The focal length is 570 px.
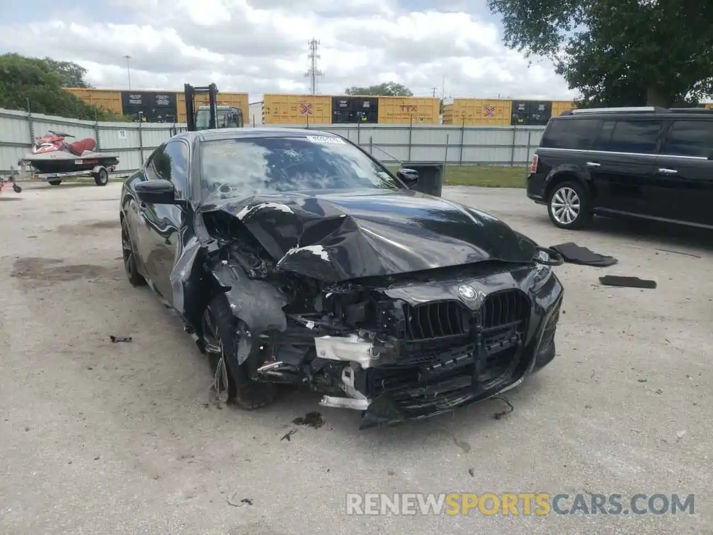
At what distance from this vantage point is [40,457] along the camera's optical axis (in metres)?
3.00

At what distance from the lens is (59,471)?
287cm

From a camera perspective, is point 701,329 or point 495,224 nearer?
point 495,224

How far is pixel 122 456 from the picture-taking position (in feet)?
9.87

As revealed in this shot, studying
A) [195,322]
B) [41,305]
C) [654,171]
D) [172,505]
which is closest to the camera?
[172,505]

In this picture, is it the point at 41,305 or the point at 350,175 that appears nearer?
the point at 350,175

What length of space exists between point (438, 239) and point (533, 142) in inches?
1098

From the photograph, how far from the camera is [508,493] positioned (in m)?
2.73

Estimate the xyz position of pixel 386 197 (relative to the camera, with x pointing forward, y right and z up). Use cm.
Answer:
(415, 22, 51)

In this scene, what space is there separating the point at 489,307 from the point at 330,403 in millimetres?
982

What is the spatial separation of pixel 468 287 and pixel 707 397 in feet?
6.41

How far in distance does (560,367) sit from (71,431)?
3229 millimetres

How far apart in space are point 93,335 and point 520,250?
3506mm

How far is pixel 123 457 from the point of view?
118 inches

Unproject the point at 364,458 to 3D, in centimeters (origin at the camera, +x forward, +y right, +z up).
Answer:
(300, 4, -101)

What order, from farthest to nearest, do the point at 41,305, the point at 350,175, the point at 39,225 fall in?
the point at 39,225, the point at 41,305, the point at 350,175

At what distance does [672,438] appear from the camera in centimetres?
319

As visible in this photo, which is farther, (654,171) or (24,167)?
(24,167)

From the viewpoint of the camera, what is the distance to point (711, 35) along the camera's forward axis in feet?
41.4

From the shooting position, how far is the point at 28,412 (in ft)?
11.4

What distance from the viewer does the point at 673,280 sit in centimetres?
649

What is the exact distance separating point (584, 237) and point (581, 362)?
17.1ft

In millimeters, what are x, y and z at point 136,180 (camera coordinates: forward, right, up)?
(5871, -2257, 896)
